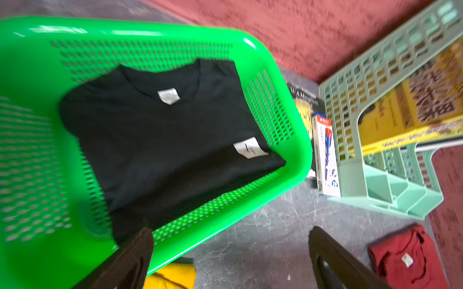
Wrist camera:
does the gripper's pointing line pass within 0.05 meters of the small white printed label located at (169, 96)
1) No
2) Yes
1
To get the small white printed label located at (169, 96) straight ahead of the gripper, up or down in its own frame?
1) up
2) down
1
